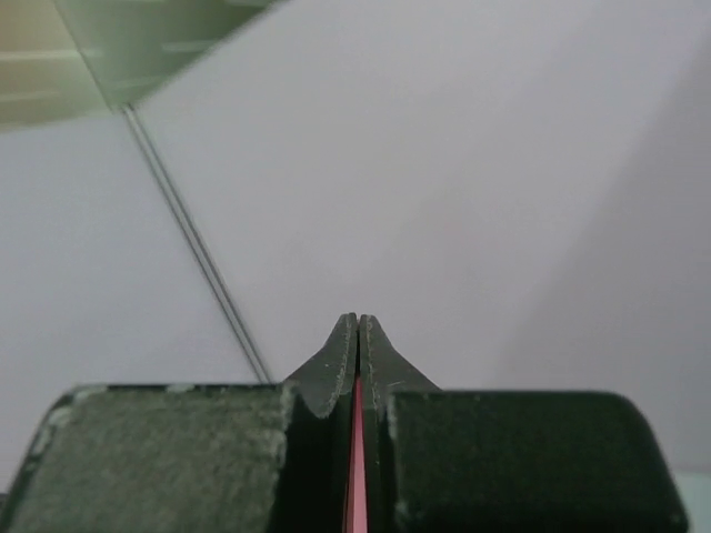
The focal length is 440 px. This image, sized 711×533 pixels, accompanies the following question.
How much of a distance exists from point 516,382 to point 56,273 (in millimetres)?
861

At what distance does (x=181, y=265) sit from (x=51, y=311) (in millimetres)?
268

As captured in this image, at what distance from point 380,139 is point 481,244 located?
229 millimetres

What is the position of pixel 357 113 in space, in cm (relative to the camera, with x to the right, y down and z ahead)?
(-0.5, -24.0, 66.6)

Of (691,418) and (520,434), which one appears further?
(691,418)

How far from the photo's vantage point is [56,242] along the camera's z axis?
787 millimetres

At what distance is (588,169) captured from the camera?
568 millimetres

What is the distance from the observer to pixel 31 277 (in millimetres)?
754

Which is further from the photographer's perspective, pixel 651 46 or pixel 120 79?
pixel 120 79

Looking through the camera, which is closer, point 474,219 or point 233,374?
point 474,219

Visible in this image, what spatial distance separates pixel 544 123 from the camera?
56.2cm

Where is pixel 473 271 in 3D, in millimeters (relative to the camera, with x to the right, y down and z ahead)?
(186, 3, 717)

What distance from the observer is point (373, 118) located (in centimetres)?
65.8

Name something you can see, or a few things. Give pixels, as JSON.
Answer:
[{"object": "shirt", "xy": [357, 465]}]

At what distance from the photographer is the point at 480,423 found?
3.5cm

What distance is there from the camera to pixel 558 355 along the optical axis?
2.368 feet

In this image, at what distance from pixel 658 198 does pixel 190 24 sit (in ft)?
5.676

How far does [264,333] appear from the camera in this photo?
40.94 inches
